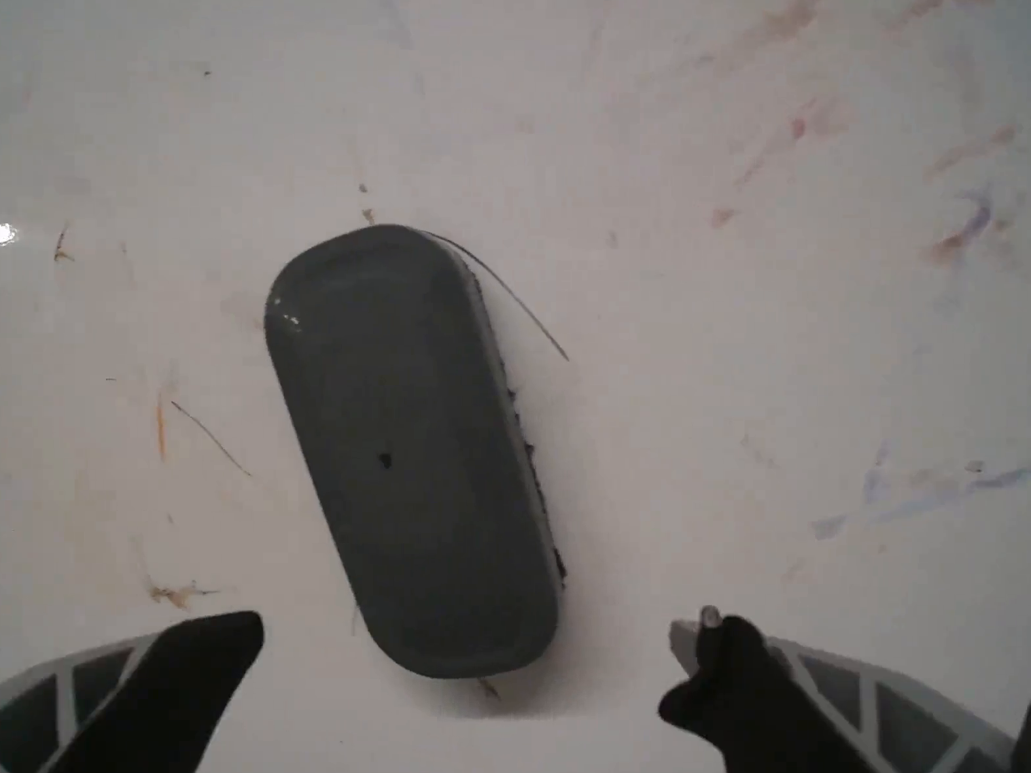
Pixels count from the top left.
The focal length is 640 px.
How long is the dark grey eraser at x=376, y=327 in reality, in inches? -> 4.9
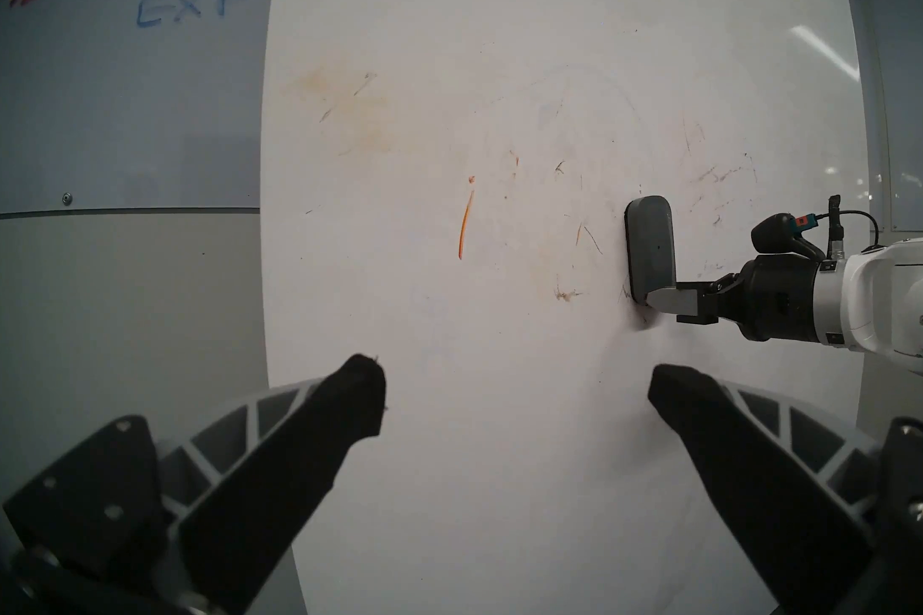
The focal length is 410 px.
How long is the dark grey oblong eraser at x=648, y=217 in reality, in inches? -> 4.1
